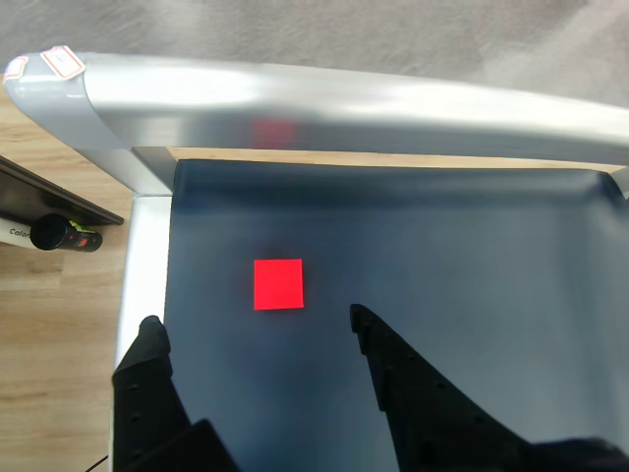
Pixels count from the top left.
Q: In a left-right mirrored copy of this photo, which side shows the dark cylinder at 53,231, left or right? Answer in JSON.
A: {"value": "right"}
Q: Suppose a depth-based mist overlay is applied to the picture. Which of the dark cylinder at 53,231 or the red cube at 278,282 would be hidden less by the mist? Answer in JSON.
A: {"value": "the red cube"}
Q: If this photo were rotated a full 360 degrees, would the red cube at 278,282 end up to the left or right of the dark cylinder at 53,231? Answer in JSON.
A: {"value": "right"}
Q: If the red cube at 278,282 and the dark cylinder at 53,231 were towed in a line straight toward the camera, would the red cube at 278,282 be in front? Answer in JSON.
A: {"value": "yes"}
